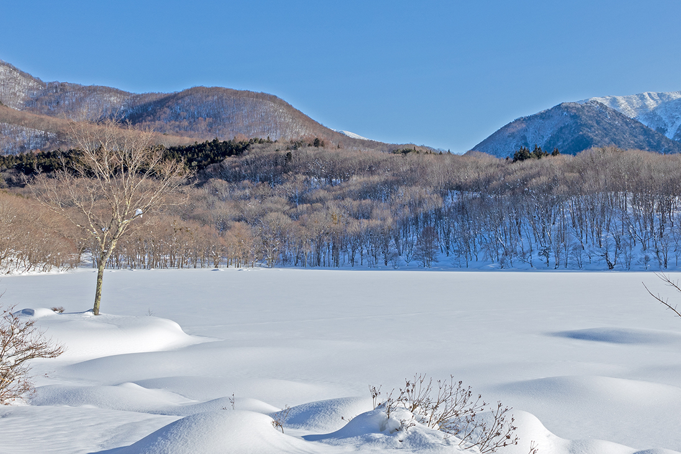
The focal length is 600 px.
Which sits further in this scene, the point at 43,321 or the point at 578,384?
the point at 43,321

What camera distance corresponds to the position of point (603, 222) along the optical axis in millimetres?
71574

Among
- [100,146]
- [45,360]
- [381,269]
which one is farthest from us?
[381,269]

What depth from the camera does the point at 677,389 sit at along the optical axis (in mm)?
11908

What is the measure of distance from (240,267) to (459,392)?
5415 cm

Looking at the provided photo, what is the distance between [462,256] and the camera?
7869 centimetres

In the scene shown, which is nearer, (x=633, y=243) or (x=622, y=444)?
(x=622, y=444)

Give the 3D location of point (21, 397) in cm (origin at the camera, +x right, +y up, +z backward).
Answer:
(-533, -287, -1093)

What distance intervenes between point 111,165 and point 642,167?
66.9m

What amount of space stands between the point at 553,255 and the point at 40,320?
62.3m

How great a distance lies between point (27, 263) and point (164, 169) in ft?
115

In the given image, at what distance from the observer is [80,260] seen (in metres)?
68.1

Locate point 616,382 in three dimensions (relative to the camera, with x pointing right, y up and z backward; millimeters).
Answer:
(5726, -3228, -11868)

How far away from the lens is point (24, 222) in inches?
2063

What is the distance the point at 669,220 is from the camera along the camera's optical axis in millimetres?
65759

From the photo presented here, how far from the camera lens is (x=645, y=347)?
1673 cm

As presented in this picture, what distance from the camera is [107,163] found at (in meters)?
21.1

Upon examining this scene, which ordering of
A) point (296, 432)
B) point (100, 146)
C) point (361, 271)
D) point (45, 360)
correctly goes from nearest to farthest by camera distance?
point (296, 432)
point (45, 360)
point (100, 146)
point (361, 271)

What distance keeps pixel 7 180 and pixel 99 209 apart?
68.1m

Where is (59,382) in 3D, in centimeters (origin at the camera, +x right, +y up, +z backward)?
(-543, -305, -1258)

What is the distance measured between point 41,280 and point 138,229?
65.0ft

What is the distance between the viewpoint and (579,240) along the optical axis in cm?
7097

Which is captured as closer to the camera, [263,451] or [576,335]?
[263,451]
